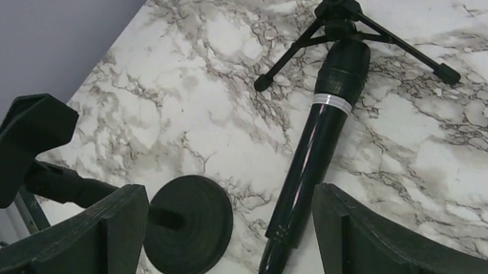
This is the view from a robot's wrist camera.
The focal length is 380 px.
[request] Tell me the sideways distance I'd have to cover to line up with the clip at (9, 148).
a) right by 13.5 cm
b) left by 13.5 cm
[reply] b) left by 13.5 cm
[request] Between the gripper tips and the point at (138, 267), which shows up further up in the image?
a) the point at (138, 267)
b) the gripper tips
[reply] b) the gripper tips
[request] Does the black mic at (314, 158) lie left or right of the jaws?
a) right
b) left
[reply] a) right
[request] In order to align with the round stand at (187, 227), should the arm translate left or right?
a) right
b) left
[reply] b) left
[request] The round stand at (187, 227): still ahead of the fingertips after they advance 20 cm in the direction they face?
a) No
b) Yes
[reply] a) No
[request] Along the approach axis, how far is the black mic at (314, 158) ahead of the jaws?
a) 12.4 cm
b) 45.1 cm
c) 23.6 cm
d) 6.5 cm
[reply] a) 12.4 cm
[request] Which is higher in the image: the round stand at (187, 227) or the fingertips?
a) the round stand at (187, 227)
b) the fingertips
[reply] b) the fingertips
